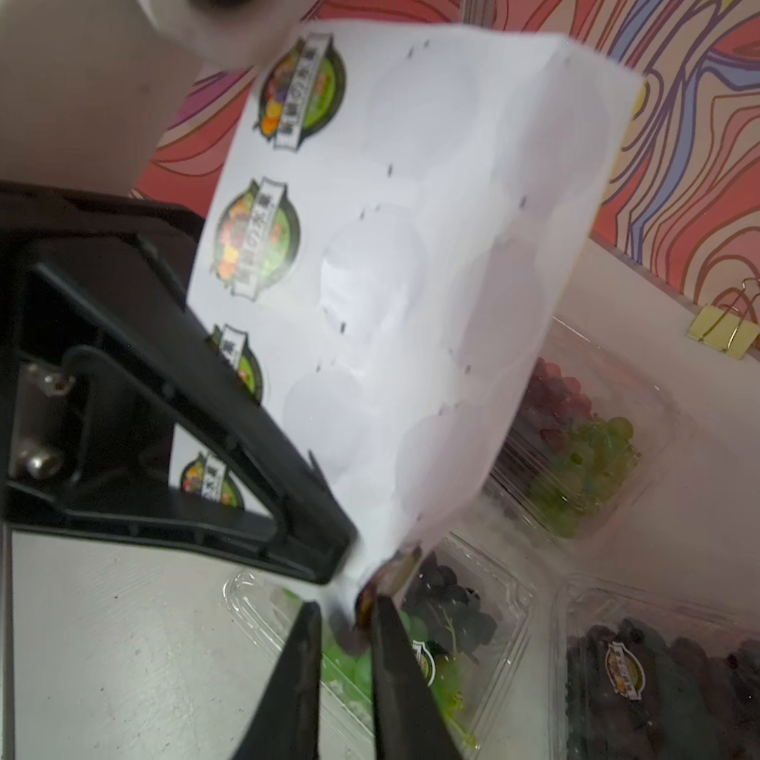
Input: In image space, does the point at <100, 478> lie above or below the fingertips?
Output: Above.
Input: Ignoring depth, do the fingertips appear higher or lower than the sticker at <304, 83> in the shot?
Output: Lower.
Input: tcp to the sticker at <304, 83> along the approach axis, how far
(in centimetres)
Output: 3.6 centimetres.
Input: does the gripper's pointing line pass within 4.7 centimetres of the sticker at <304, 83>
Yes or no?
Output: No.
